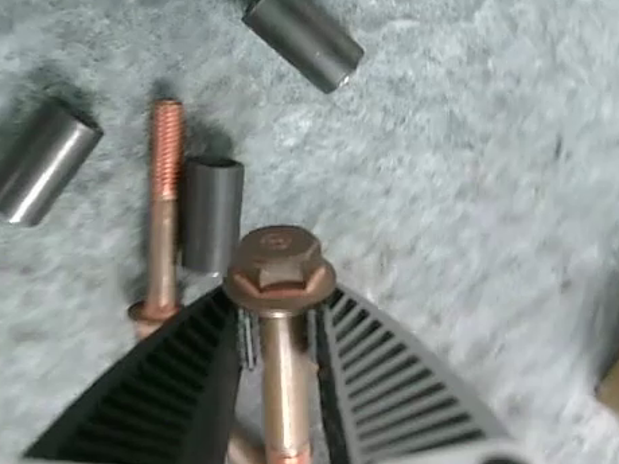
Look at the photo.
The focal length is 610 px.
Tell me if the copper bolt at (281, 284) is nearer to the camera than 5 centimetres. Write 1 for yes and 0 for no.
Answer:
0
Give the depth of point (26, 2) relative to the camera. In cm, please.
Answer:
16.4 centimetres
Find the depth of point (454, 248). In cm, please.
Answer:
21.7 centimetres
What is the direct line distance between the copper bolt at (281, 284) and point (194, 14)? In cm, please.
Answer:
10.1 centimetres
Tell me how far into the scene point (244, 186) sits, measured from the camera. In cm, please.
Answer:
19.3 centimetres
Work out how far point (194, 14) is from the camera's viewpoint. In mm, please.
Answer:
175 millimetres
